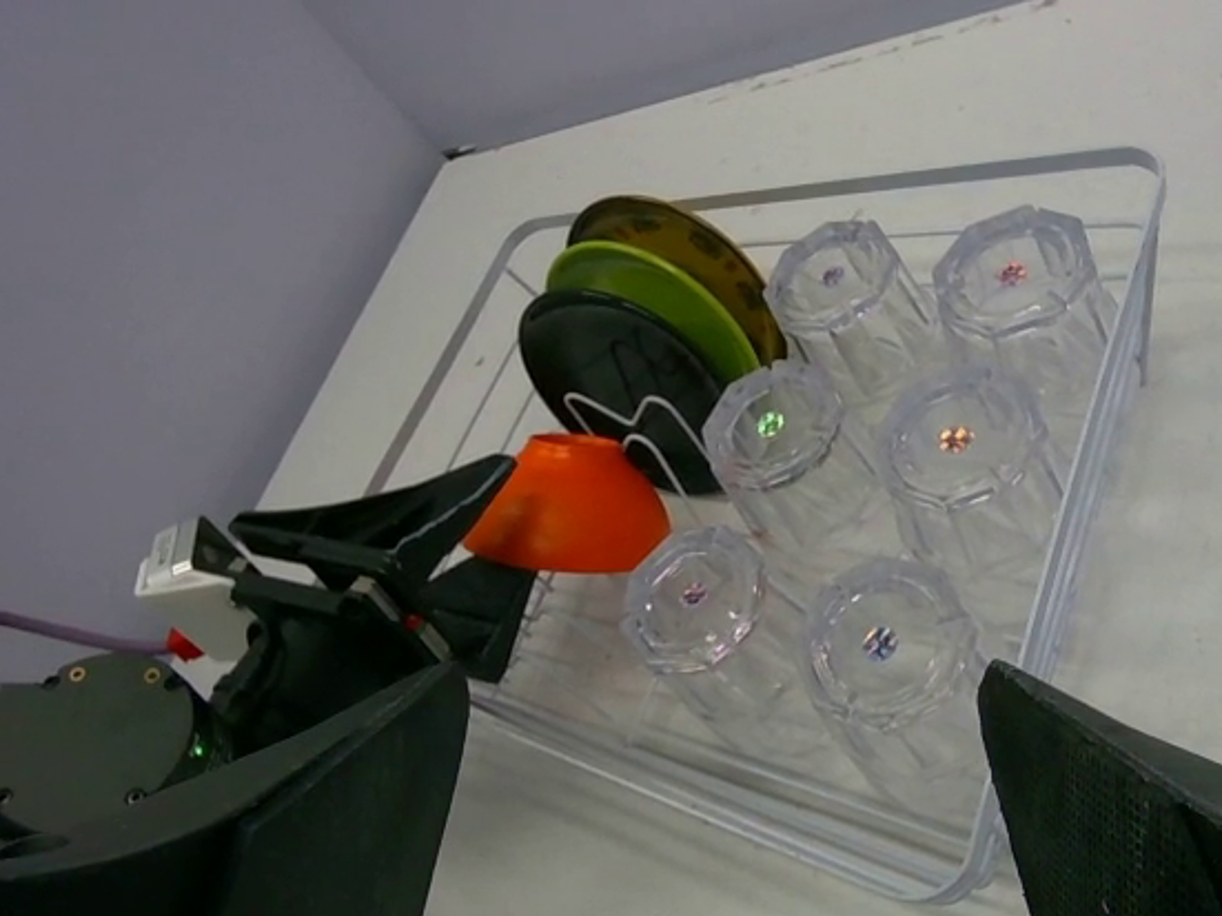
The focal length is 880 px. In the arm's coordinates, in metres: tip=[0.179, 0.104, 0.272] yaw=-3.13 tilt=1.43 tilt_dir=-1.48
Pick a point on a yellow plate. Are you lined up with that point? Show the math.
Yellow plate: pixel (664, 233)
Going straight down, the gripper lands at: (1054, 882)
Error right in the image ~ -0.108 m
Error up in the image ~ 0.302 m
Image right, in the arm's axes = (cos(yaw), sin(yaw)) = (cos(-3.13), sin(-3.13)) = (-1.000, -0.012)
Image up, in the arm's axes = (-sin(yaw), cos(yaw)) = (0.012, -1.000)
Move = error right * image right + error up * image up = -0.108 * (-1.000, -0.012) + 0.302 * (0.012, -1.000) = (0.112, -0.301) m
New position = tip + move = (0.179, 0.104) + (0.112, -0.301) = (0.291, -0.197) m
Length of the move = sqrt(0.112**2 + (-0.301)**2) = 0.321 m
Lined up (within 0.02 m)? 0.321 >= 0.02, so no
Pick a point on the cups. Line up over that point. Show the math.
Cups: pixel (886, 444)
Going straight down, the gripper lands at: (1054, 882)
Error right in the image ~ -0.014 m
Error up in the image ~ 0.151 m
Image right, in the arm's axes = (cos(yaw), sin(yaw)) = (cos(-3.13), sin(-3.13)) = (-1.000, -0.012)
Image up, in the arm's axes = (-sin(yaw), cos(yaw)) = (0.012, -1.000)
Move = error right * image right + error up * image up = -0.014 * (-1.000, -0.012) + 0.151 * (0.012, -1.000) = (0.016, -0.151) m
New position = tip + move = (0.179, 0.104) + (0.016, -0.151) = (0.195, -0.047) m
Length of the move = sqrt(0.016**2 + (-0.151)**2) = 0.152 m
Lined up already (within 0.02 m)? 0.152 >= 0.02, so no
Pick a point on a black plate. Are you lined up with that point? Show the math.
Black plate: pixel (597, 378)
Going straight down, the gripper lands at: (1054, 882)
Error right in the image ~ -0.173 m
Error up in the image ~ 0.262 m
Image right, in the arm's axes = (cos(yaw), sin(yaw)) = (cos(-3.13), sin(-3.13)) = (-1.000, -0.012)
Image up, in the arm's axes = (-sin(yaw), cos(yaw)) = (0.012, -1.000)
Move = error right * image right + error up * image up = -0.173 * (-1.000, -0.012) + 0.262 * (0.012, -1.000) = (0.176, -0.260) m
New position = tip + move = (0.179, 0.104) + (0.176, -0.260) = (0.355, -0.156) m
Length of the move = sqrt(0.176**2 + (-0.260)**2) = 0.314 m
Lined up (within 0.02 m)? 0.314 >= 0.02, so no
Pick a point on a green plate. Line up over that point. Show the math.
Green plate: pixel (644, 300)
Going straight down, the gripper lands at: (1054, 882)
Error right in the image ~ -0.120 m
Error up in the image ~ 0.264 m
Image right, in the arm's axes = (cos(yaw), sin(yaw)) = (cos(-3.13), sin(-3.13)) = (-1.000, -0.012)
Image up, in the arm's axes = (-sin(yaw), cos(yaw)) = (0.012, -1.000)
Move = error right * image right + error up * image up = -0.120 * (-1.000, -0.012) + 0.264 * (0.012, -1.000) = (0.123, -0.263) m
New position = tip + move = (0.179, 0.104) + (0.123, -0.263) = (0.302, -0.159) m
Length of the move = sqrt(0.123**2 + (-0.263)**2) = 0.290 m
Lined up already (within 0.02 m)? 0.290 >= 0.02, so no
